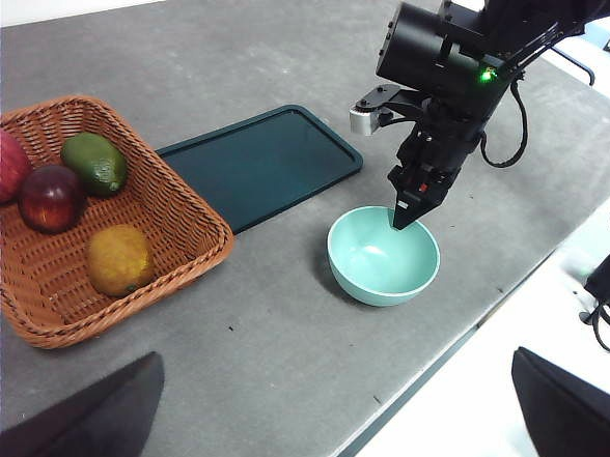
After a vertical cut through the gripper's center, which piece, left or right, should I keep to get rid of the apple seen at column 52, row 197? right
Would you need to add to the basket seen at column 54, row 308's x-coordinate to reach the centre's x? yes
